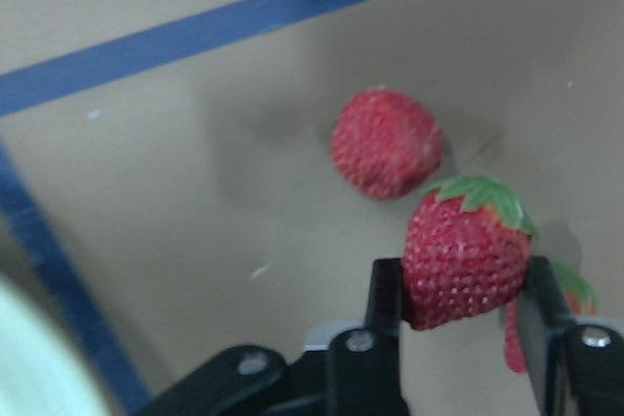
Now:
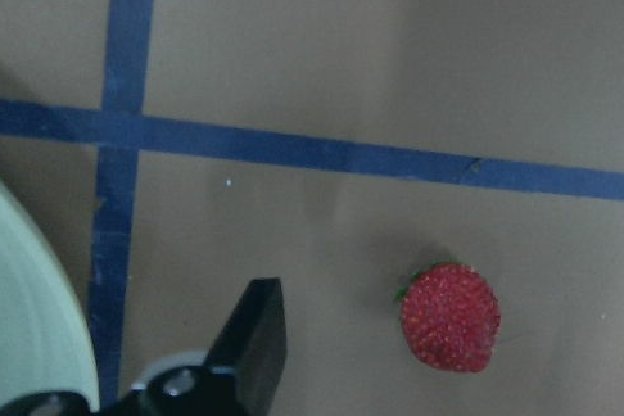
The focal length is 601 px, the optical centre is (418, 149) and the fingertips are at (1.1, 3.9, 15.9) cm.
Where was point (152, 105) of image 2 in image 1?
out of view
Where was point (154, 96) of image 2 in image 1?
out of view
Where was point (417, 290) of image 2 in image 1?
[334, 130]
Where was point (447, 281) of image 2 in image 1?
[356, 108]
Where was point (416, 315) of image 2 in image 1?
[342, 153]
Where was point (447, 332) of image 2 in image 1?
[372, 152]
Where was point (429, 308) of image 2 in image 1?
[349, 140]
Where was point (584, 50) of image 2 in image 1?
out of view
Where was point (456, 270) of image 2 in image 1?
[363, 94]
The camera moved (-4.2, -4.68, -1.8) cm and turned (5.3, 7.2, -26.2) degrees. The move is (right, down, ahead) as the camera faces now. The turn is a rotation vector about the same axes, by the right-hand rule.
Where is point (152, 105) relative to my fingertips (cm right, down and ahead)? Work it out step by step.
Match in image 1: out of view, so can't triangulate
Estimated depth ≈ 15.8 cm
Right of the camera = (x - centre x) × depth / focal length = (152 - 418) × 15.8 / 601 = -7.0 cm
Down from the camera = (y - centre y) × depth / focal length = (105 - 149) × 15.8 / 601 = -1.2 cm
From the fingertips = (right, down, depth) - fingertips = (-7.0, -1.2, 15.8) - (1.1, 3.9, 15.9) = (-8.1, -5.1, -0.1) cm
Between the fingers? no
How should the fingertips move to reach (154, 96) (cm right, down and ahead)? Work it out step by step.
Match in image 1: out of view, so can't triangulate
Estimated depth ≈ 15.8 cm
Right of the camera = (x - centre x) × depth / focal length = (154 - 418) × 15.8 / 601 = -6.9 cm
Down from the camera = (y - centre y) × depth / focal length = (96 - 149) × 15.8 / 601 = -1.4 cm
From the fingertips = (right, down, depth) - fingertips = (-6.9, -1.4, 15.8) - (1.1, 3.9, 15.9) = (-8.0, -5.3, -0.1) cm
Between the fingers? no
